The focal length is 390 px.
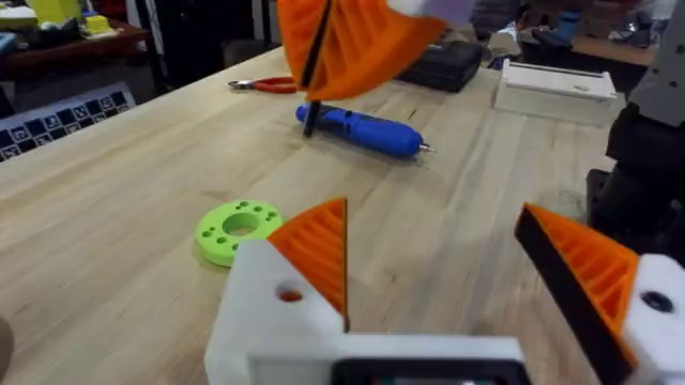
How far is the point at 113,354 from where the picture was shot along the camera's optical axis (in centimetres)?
30.4

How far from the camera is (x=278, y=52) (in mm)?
950

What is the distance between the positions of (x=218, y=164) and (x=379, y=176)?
8.62 inches

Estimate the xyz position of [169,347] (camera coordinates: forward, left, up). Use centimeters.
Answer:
(31.0, 13.5, -12.0)

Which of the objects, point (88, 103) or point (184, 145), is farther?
point (88, 103)

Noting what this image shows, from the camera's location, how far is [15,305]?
337 mm

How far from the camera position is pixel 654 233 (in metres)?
0.406

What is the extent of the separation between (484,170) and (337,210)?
420 millimetres

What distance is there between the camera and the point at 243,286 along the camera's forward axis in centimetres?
13.6

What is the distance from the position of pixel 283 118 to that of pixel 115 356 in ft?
1.451

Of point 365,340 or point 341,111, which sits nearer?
point 365,340

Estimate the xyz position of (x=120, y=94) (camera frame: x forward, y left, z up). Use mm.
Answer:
(1590, 894, 416)

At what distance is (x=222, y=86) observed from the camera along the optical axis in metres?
0.761

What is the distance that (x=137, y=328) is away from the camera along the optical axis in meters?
0.323

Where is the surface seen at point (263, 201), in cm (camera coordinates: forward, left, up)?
(43.3, 8.4, -0.6)

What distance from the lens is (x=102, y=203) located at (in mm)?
455

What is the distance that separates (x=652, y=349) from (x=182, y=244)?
0.385 m

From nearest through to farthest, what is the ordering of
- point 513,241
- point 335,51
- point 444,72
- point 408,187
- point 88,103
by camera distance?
1. point 335,51
2. point 513,241
3. point 408,187
4. point 444,72
5. point 88,103

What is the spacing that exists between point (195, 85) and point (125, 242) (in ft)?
1.473

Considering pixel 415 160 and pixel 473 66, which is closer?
pixel 415 160

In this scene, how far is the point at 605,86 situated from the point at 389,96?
0.385 metres

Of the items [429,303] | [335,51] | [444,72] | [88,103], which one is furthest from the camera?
[88,103]

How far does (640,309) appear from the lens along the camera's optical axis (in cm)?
13.3
